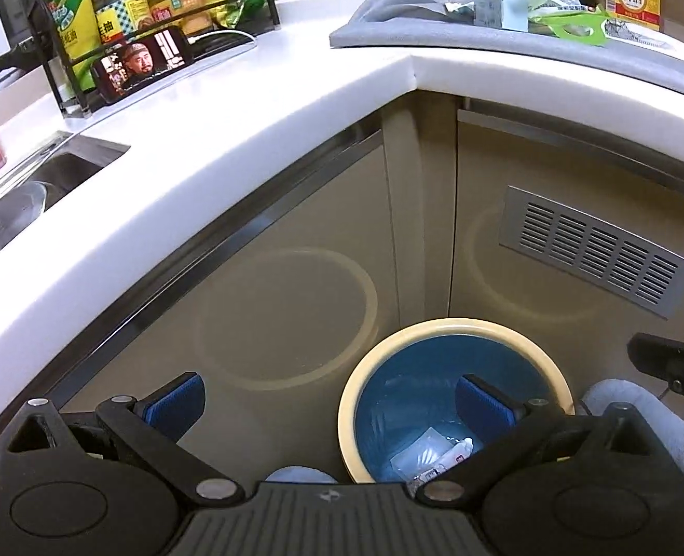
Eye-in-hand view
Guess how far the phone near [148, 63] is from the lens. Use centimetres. 46.9 centimetres.
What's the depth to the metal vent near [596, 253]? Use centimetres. 34.3 centimetres.
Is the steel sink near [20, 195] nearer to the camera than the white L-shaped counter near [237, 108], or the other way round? The white L-shaped counter.
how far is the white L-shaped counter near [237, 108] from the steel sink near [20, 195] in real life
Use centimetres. 29.2 centimetres.
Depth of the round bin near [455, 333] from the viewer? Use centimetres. 50.4 centimetres.
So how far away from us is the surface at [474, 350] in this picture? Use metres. 0.513 metres.
